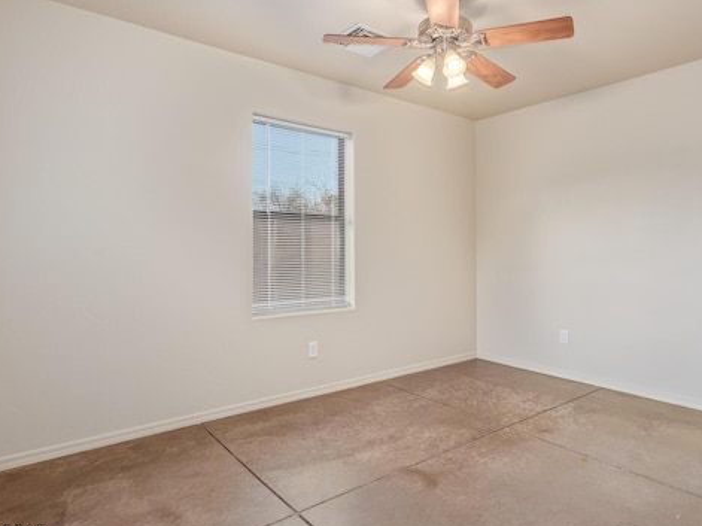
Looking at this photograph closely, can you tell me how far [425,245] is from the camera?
434cm

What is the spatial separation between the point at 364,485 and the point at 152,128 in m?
2.40

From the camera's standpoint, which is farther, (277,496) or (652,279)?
(652,279)

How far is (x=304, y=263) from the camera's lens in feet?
12.1

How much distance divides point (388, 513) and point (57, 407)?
1.92 meters

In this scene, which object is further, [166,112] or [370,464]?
[166,112]

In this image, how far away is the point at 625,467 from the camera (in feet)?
7.75

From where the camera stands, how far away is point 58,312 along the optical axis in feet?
8.96

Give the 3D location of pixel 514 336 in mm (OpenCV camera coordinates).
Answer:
(1615, 711, 4421)

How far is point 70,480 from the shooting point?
2.49 metres

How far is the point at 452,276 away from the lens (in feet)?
15.0

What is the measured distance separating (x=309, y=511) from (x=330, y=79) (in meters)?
3.00

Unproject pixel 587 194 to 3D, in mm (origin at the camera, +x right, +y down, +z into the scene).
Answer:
(2048, -593, 3782)

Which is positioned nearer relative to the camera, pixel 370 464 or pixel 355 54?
pixel 370 464

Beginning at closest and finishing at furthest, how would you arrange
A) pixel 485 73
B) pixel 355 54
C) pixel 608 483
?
1. pixel 608 483
2. pixel 485 73
3. pixel 355 54

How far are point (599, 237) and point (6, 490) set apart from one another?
13.6 feet

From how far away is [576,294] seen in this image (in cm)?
391

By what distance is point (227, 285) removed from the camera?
3.28 m

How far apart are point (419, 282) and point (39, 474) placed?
9.75 ft

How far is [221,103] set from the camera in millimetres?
3203

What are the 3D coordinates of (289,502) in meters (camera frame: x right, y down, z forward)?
(-0.27, 1.09, 2.20)

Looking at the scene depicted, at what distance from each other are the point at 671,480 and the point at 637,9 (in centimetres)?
254

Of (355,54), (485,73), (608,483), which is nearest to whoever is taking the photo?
(608,483)
